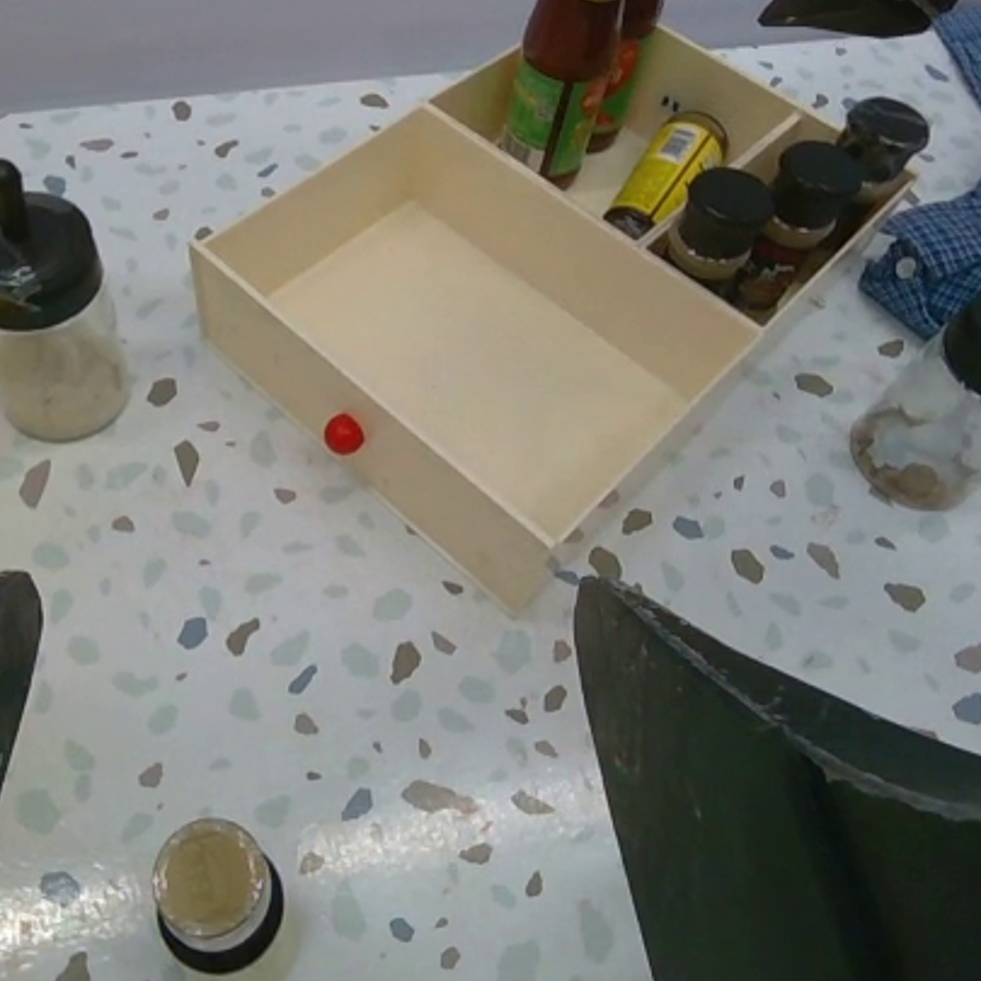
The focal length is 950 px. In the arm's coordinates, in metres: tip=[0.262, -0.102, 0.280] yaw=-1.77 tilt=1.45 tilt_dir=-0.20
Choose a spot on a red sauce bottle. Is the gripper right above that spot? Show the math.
Red sauce bottle: at (575, 20)
Going straight down, the gripper lands at: (299, 896)
Offset right in the image ≈ 0.133 m
Offset up in the image ≈ 0.400 m
Image right, in the arm's axes = (cos(yaw), sin(yaw)) = (cos(-1.77), sin(-1.77)) = (-0.198, -0.980)
Image up, in the arm's axes = (-sin(yaw), cos(yaw)) = (0.980, -0.198)
Move = offset right × image right + offset up × image up = 0.133 × (-0.198, -0.980) + 0.400 × (0.980, -0.198) = (0.366, -0.210) m
Goal = tip + move = (0.262, -0.102) + (0.366, -0.210) = (0.628, -0.312) m
Distance to move = √(0.366² + (-0.210)²) = 0.422 m
Lined up (within 0.02 m)? 0.422 ≥ 0.02, so no
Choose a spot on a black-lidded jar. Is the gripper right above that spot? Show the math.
Black-lidded jar: at (710, 241)
Going straight down, the gripper lands at: (299, 896)
Offset right in the image ≈ 0.188 m
Offset up in the image ≈ 0.268 m
Image right, in the arm's axes = (cos(yaw), sin(yaw)) = (cos(-1.77), sin(-1.77)) = (-0.198, -0.980)
Image up, in the arm's axes = (-sin(yaw), cos(yaw)) = (0.980, -0.198)
Move = offset right × image right + offset up × image up = 0.188 × (-0.198, -0.980) + 0.268 × (0.980, -0.198) = (0.225, -0.237) m
Goal = tip + move = (0.262, -0.102) + (0.225, -0.237) = (0.487, -0.339) m
Distance to move = √(0.225² + (-0.237)²) = 0.327 m
Lined up (within 0.02 m)? 0.327 ≥ 0.02, so no
